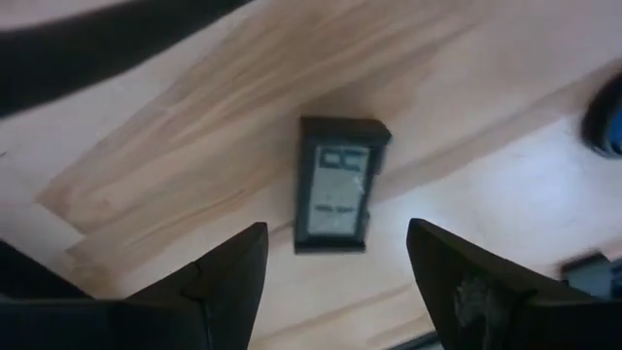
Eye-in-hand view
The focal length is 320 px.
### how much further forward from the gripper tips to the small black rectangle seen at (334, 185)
2.6 centimetres

